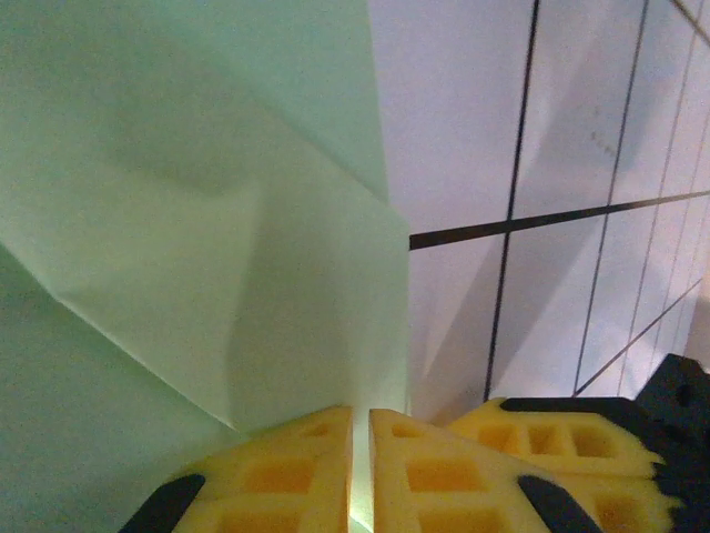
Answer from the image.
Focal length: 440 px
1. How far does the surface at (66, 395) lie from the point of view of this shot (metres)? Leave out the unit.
0.061
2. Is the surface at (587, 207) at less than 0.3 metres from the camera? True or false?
true
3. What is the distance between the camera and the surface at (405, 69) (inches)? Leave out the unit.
3.7
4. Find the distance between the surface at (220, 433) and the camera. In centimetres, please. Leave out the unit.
7.9
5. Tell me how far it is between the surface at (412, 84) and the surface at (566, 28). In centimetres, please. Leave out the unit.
8.1
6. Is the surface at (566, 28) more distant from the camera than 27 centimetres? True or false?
false
